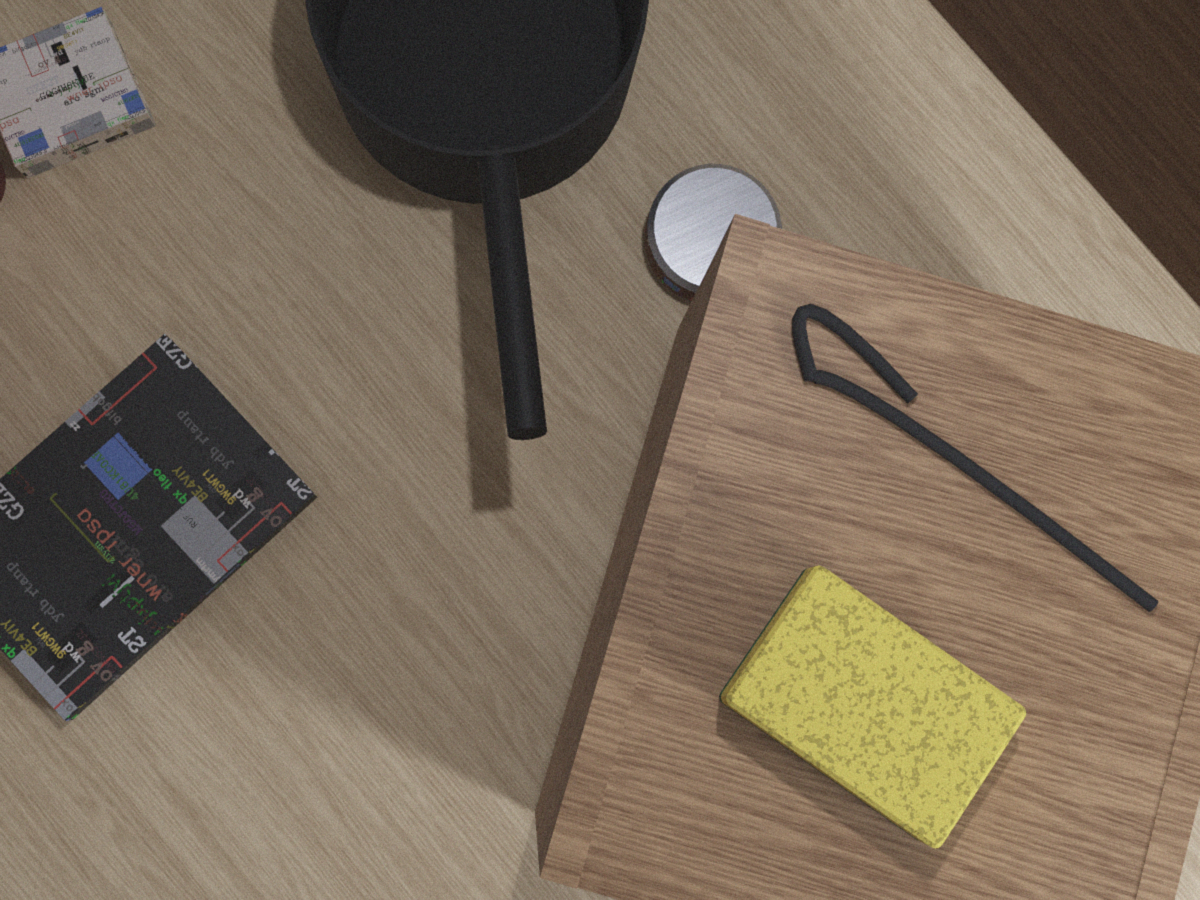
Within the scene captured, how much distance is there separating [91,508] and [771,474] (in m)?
0.464

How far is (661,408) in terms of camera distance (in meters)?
0.937

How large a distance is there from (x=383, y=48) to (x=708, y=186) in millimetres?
231

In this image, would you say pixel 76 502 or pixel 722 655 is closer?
pixel 722 655

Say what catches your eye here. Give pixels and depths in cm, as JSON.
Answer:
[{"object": "can", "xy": [700, 221], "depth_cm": 102.8}, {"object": "sponge", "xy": [873, 705], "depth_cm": 71.7}]

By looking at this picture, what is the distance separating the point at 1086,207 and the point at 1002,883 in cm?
50.8

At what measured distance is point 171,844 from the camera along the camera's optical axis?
100.3cm

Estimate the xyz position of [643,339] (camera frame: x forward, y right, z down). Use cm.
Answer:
(105.4, 2.8, -7.1)

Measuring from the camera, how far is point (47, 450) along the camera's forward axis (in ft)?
3.313

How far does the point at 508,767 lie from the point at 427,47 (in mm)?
463

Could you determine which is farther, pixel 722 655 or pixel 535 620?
pixel 535 620

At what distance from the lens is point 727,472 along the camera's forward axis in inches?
29.76

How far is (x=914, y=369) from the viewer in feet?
2.512

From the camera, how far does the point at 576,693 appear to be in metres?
0.928

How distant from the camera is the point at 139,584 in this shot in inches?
39.48

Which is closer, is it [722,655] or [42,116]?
[722,655]

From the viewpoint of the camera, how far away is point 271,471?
1015 mm

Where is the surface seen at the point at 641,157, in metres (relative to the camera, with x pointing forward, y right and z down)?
(1.068, 0.027, -0.190)
